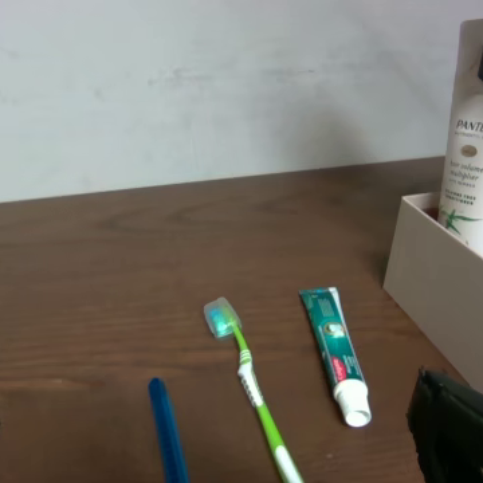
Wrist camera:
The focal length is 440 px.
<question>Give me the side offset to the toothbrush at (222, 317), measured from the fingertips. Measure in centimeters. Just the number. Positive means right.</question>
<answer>+2.3</answer>
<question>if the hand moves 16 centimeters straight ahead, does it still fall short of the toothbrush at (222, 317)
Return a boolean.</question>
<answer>true</answer>
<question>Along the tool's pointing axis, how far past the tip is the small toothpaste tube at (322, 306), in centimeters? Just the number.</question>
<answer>22.6</answer>
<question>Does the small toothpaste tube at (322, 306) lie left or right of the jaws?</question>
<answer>right</answer>
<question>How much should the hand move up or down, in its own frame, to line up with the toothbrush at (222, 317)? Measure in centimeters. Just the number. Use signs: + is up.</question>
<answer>-14.3</answer>
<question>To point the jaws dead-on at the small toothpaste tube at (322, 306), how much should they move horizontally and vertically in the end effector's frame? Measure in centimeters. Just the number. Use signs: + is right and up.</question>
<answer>[+10.5, -13.2]</answer>
